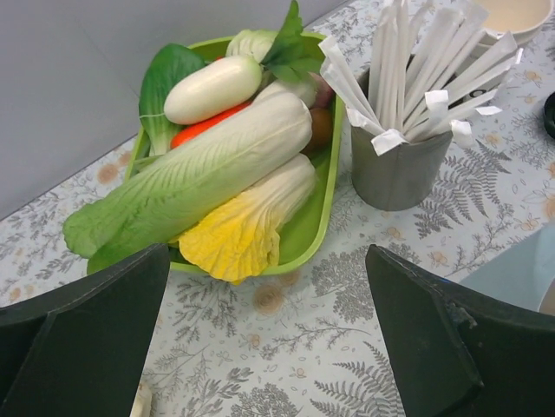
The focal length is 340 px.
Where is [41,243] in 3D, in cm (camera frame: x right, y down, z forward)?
(-37.9, 5.3, 55.5)

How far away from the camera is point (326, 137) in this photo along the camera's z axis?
44.5 centimetres

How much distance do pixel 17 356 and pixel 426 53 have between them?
369mm

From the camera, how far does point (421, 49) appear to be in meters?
0.321

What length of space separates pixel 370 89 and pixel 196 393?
401 millimetres

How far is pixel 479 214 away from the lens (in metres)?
0.411

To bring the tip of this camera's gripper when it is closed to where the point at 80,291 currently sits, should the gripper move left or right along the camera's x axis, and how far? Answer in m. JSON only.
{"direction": "left", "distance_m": 0.050}

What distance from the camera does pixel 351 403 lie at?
0.368 m

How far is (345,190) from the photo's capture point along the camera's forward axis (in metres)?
0.464

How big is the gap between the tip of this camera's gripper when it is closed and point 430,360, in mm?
76

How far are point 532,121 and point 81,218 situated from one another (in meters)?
0.565

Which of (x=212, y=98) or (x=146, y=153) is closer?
(x=212, y=98)

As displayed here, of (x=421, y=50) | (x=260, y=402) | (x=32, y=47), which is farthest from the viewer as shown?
(x=32, y=47)

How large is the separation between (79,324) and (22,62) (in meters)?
0.510

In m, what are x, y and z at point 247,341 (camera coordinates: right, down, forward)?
(-0.029, 0.160, 0.419)

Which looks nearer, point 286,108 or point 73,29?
point 286,108

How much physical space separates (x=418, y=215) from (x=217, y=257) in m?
0.260

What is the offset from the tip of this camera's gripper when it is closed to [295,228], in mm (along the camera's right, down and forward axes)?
(34, 5, 307)

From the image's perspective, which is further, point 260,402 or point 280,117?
point 260,402

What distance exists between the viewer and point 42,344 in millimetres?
69

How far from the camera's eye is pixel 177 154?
35.7cm

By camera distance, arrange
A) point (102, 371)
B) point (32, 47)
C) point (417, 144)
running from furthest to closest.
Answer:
point (32, 47)
point (417, 144)
point (102, 371)

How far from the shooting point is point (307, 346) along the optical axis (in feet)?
1.315

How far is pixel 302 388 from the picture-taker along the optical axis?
1.263 feet

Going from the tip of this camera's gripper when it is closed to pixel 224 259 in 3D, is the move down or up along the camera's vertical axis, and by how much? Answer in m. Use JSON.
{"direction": "down", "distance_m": 0.029}

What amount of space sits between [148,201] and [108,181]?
0.881 ft

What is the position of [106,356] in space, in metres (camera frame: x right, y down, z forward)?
(-0.047, 0.041, 0.095)
